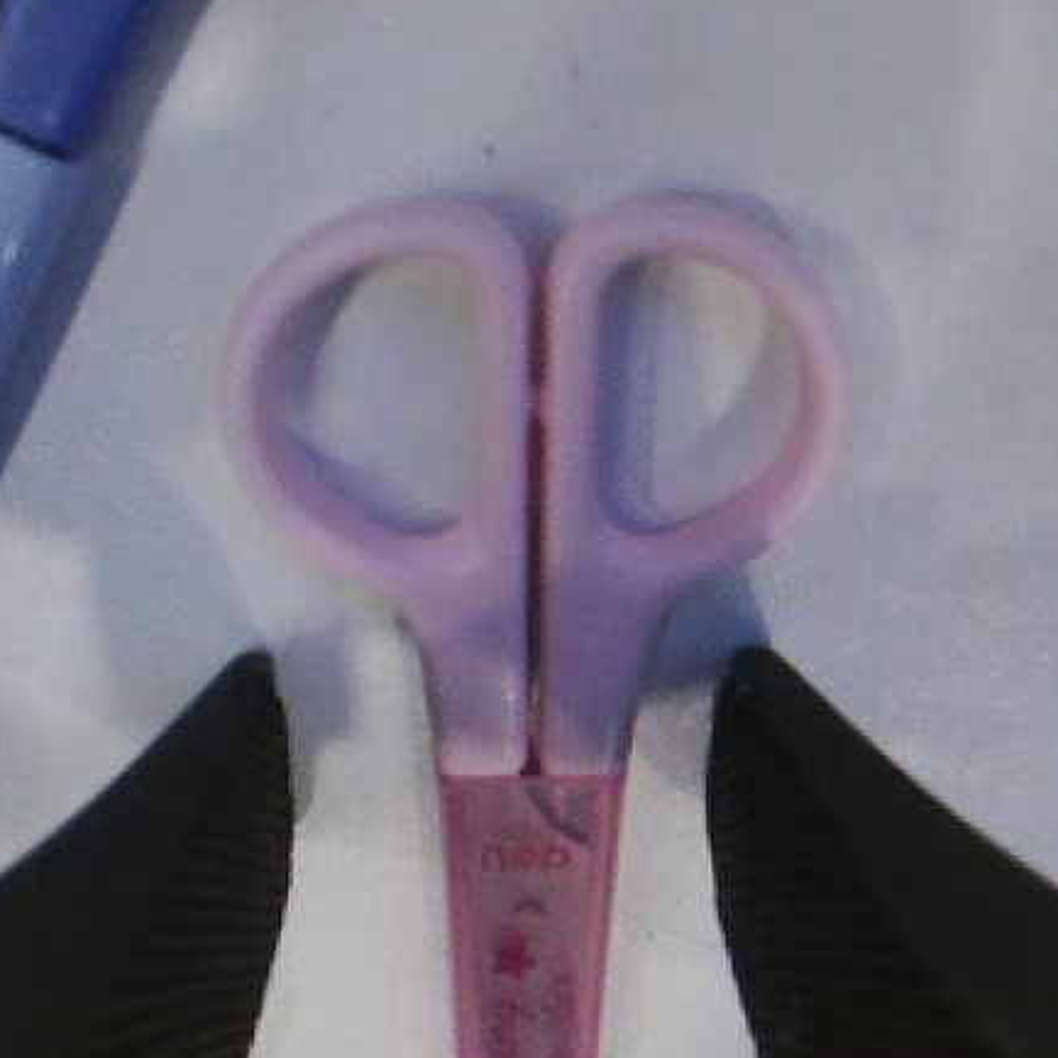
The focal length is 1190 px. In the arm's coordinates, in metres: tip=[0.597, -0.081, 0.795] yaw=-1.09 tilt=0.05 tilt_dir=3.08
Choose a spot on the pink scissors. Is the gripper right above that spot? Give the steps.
Pink scissors: at (538, 507)
Where the gripper would land: (494, 687)
Gap right in the picture ≈ 0.004 m
Gap up in the picture ≈ 0.023 m
Picture right, in the arm's axes = (cos(yaw), sin(yaw)) = (cos(-1.09), sin(-1.09)) = (0.462, -0.887)
Picture up, in the arm's axes = (-sin(yaw), cos(yaw)) = (0.887, 0.462)
Move = gap right * picture right + gap up * picture up = 0.004 * (0.462, -0.887) + 0.023 * (0.887, 0.462) = (0.022, 0.007) m
Target = tip + move = (0.597, -0.081) + (0.022, 0.007) = (0.619, -0.074) m
Length of the move = sqrt(0.022^2 + 0.007^2) = 0.023 m
Lined up (within 0.02 m)? 0.023 >= 0.02, so no
